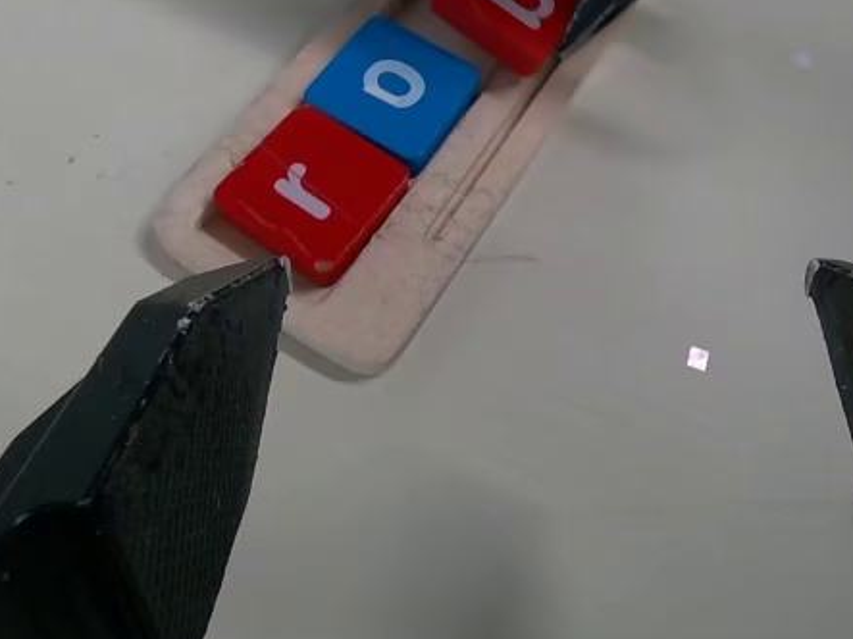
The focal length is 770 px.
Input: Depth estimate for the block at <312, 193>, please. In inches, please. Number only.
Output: 6.3
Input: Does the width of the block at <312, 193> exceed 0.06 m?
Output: No.
